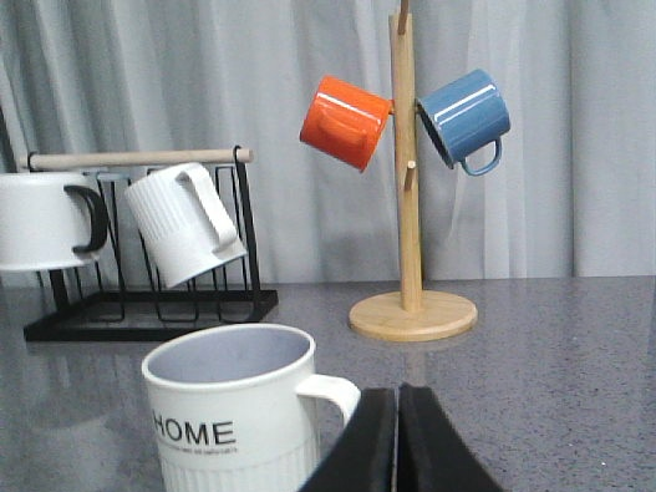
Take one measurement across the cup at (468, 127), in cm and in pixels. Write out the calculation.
Real span ≈ 7.2 cm
Opposite edges: (435, 144), (506, 108)
Span in pixels = √((506 - 435)² + (144 - 108)²) = 80 px
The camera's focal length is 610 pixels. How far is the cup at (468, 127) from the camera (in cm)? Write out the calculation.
Distance from the camera = focal length · real span / span in pixels = 610 · 7.2 / 80 = 54.9 cm
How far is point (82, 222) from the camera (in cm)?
59.8
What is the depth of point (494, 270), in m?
0.762
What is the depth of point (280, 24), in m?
0.722
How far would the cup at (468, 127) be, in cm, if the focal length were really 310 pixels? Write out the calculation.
Distance from the camera = focal length · real span / span in pixels = 310 · 7.2 / 80 = 27.9 cm
